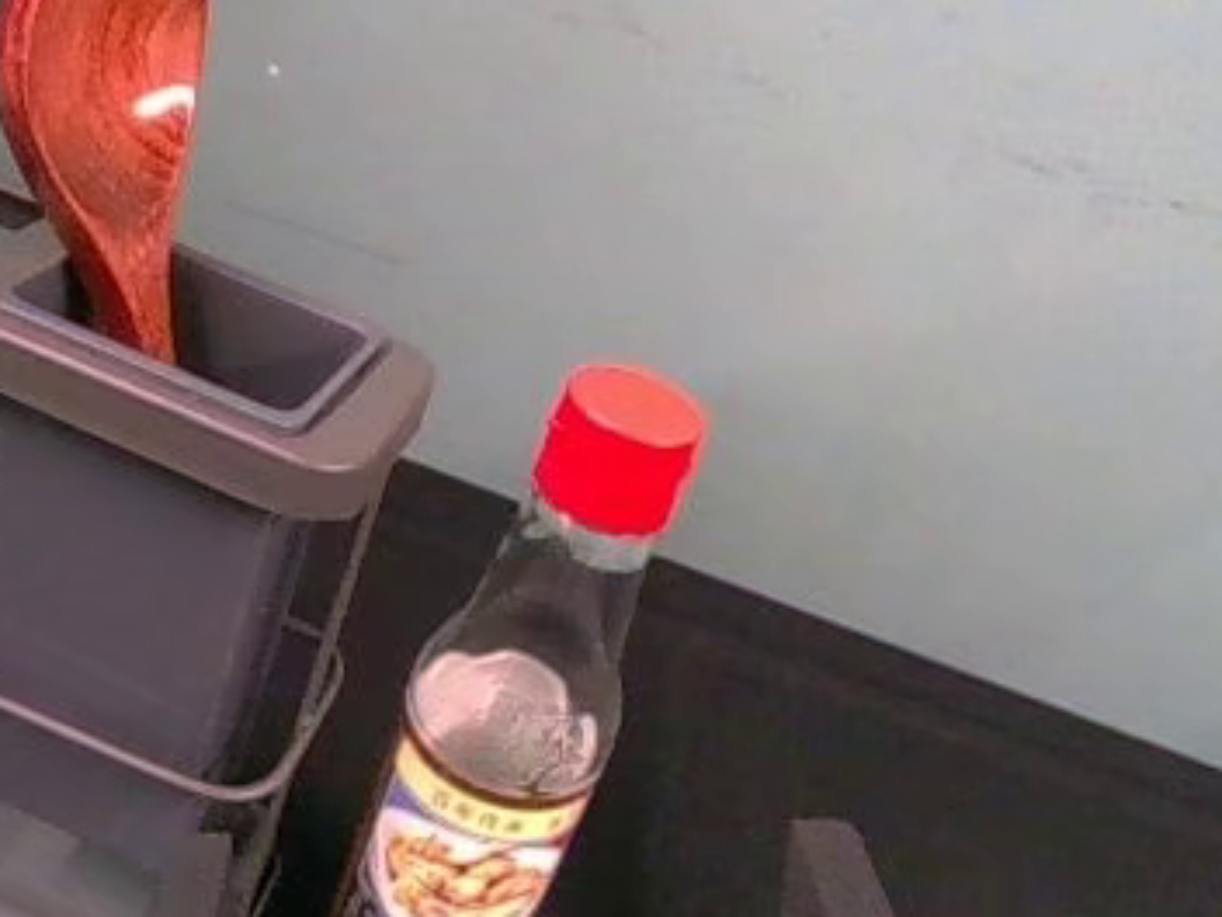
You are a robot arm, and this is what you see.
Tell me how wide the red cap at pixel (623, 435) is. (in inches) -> Approximately 1.1 in.
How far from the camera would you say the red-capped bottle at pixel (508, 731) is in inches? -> Approximately 11.2 in.
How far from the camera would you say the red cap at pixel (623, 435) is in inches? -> Approximately 10.1 in.
